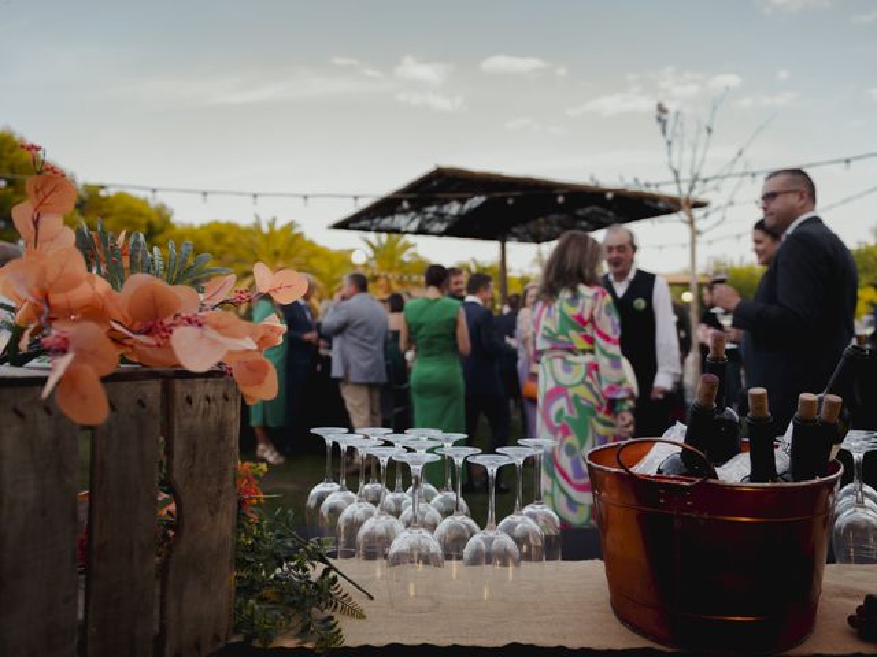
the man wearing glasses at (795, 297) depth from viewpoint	3.80m
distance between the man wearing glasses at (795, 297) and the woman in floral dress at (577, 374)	1.04m
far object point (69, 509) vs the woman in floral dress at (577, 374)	The woman in floral dress at (577, 374)
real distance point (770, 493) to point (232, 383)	1.20m
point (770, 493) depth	2.22m
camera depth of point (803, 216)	3.99m
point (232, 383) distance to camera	2.29m
